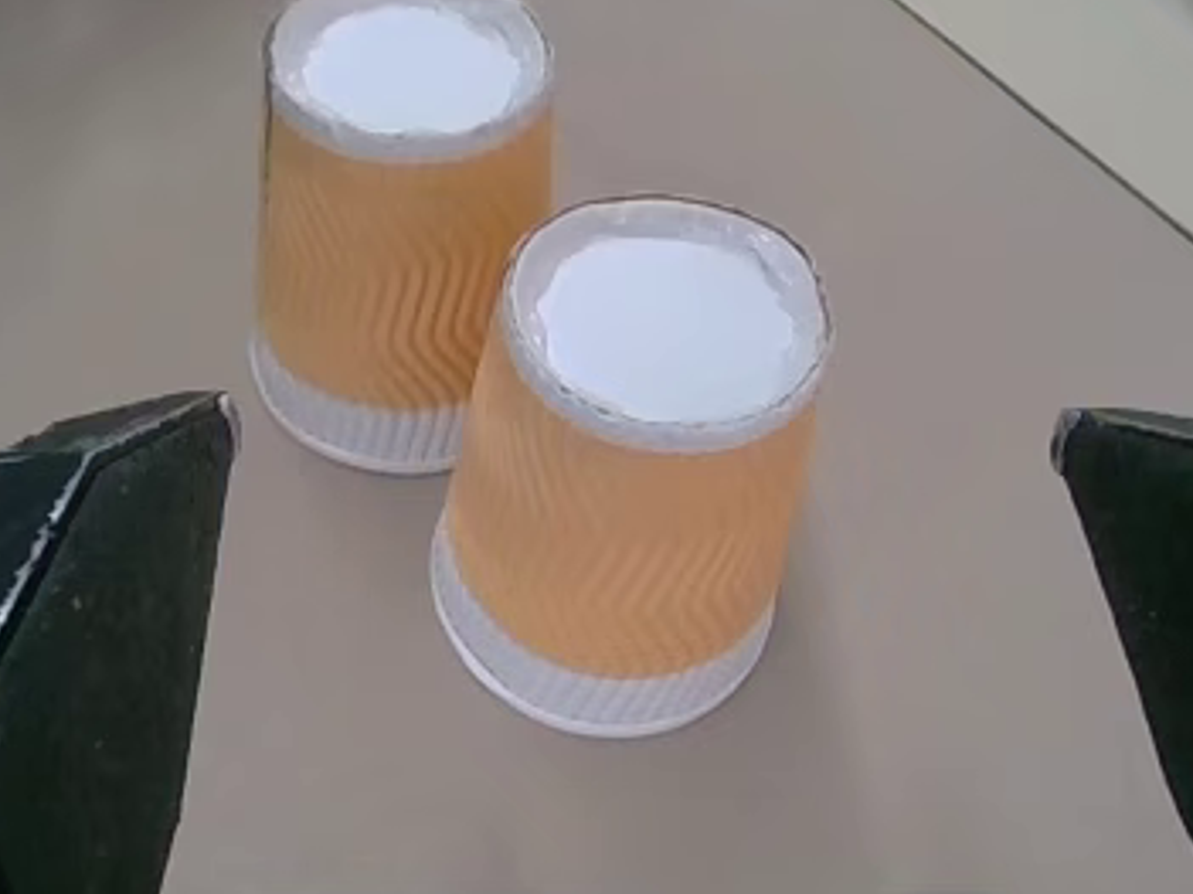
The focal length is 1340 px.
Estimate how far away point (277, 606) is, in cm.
27.0
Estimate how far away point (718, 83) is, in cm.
39.9
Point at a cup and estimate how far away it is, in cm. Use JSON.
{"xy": [627, 487], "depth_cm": 21.8}
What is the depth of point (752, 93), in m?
0.40
